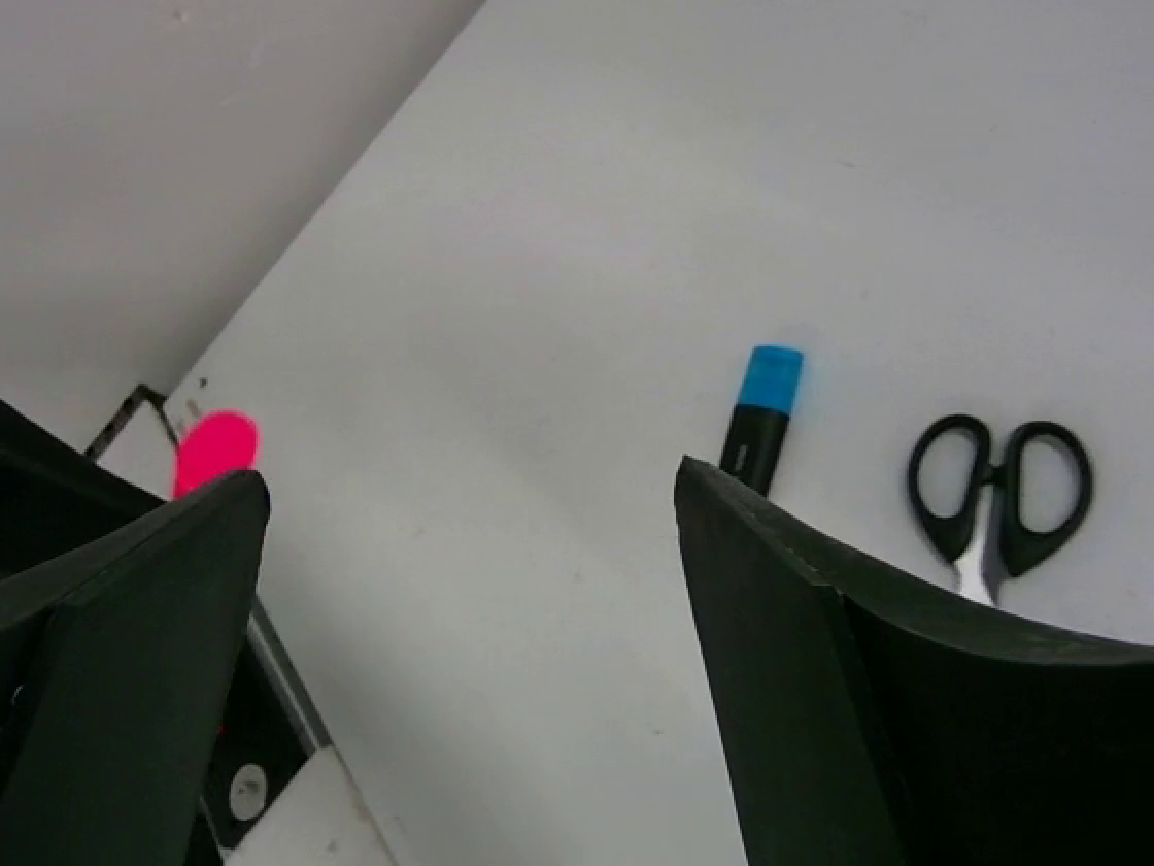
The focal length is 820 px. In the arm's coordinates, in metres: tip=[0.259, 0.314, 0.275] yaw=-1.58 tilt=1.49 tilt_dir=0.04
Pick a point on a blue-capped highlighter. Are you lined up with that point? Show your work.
Blue-capped highlighter: pixel (763, 411)
Spot straight below the gripper: (827, 722)
Offset right in the picture: about 0.007 m, after correcting for the viewing angle (in raw pixels, the point is left of the landing spot)
Offset up in the picture: about 0.132 m
Picture right, in the arm's axes = (cos(yaw), sin(yaw)) = (cos(-1.58), sin(-1.58)) = (-0.009, -1.000)
Picture up, in the arm's axes = (-sin(yaw), cos(yaw)) = (1.000, -0.009)
Move = offset right * picture right + offset up * picture up = 0.007 * (-0.009, -1.000) + 0.132 * (1.000, -0.009) = (0.132, -0.008) m
New position = tip + move = (0.259, 0.314) + (0.132, -0.008) = (0.391, 0.306) m
Distance to move = sqrt(0.132^2 + (-0.008)^2) = 0.132 m
Lined up (within 0.02 m)? 0.132 >= 0.02, so no
